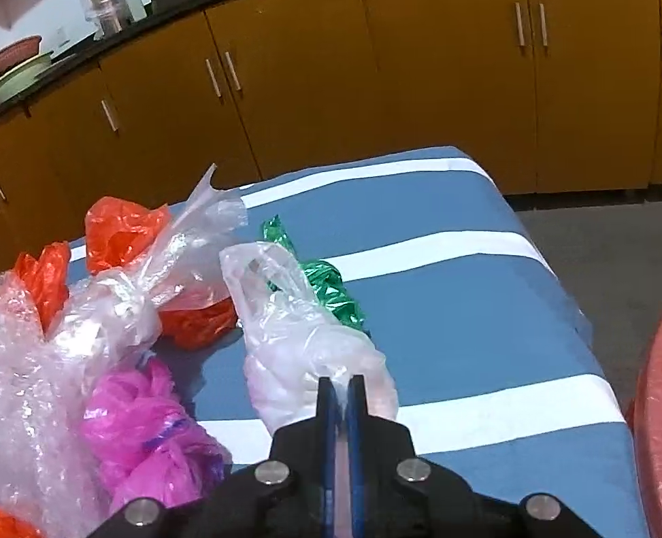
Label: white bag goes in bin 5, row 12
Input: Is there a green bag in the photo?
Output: Yes, there is.
Input: I want to know how far the surface at column 440, row 144 is from the camera. (Unit: cm)
Output: Approximately 101.1 centimeters
Input: How far is the surface at column 412, row 77 from where the picture was taken? (Unit: cm)
Output: Approximately 91.1 centimeters
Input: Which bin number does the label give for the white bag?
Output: The label says the white bag goes in bin 5.
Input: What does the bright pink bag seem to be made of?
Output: It seems to be made of thin plastic.
Input: Taking the surface at column 7, row 451 as the reference, how far behind it is the spot at column 656, row 388 in depth? (Unit: cm)
Output: Approximately 4.0 centimeters
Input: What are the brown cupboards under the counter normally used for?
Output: They are normally used for storing things.
Input: Which is the closer of the two, the pink bag at column 139, row 436 or the blue-and-white striped table at column 452, row 265?
Output: The pink bag
